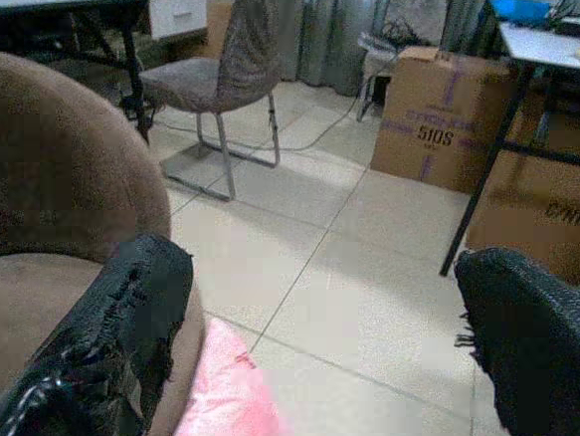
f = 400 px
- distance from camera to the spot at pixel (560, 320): 0.06 metres
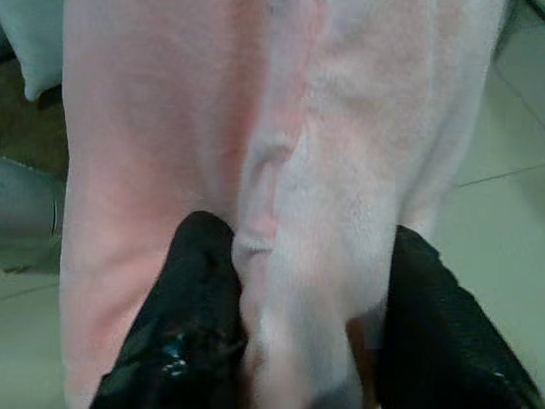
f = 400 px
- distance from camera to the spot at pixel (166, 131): 0.09 metres
